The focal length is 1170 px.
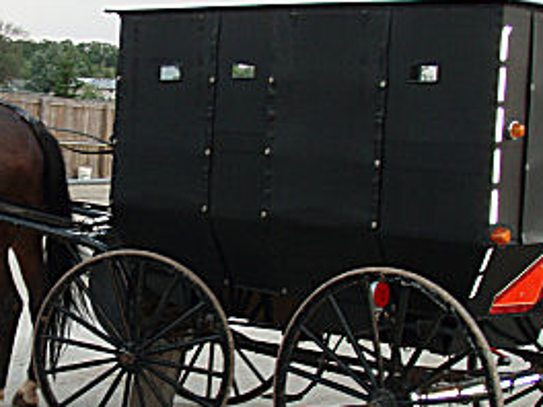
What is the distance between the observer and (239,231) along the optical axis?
6.28m

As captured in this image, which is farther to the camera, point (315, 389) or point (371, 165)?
point (315, 389)

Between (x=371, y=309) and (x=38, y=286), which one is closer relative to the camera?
(x=371, y=309)

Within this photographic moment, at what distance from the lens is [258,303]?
6816 mm

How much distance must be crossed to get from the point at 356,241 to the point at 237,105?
1003 millimetres

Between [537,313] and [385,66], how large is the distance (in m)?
1.85

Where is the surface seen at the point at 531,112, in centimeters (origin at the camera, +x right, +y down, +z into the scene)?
(123, -44, 581)

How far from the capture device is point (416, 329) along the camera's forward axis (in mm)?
6011

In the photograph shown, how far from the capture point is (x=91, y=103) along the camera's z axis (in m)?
34.3

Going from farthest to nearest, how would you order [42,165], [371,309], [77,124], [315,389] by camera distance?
[77,124] → [315,389] → [42,165] → [371,309]

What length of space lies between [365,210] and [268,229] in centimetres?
59

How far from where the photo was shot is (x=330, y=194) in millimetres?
5923

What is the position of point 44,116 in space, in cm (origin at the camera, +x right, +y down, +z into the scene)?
(-626, -243, 3202)

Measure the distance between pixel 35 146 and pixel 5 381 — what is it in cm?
157

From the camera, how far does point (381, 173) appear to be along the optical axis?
19.0ft

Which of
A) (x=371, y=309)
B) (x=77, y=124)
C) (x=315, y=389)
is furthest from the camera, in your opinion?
(x=77, y=124)

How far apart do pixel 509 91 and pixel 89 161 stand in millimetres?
28219

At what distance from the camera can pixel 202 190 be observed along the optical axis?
6373 millimetres

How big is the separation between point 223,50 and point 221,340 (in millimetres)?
1556

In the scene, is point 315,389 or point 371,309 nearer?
point 371,309

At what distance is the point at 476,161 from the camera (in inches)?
218

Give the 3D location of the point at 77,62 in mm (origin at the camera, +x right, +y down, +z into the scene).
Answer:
(-12212, -8900, 73265)

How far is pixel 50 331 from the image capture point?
6754 mm
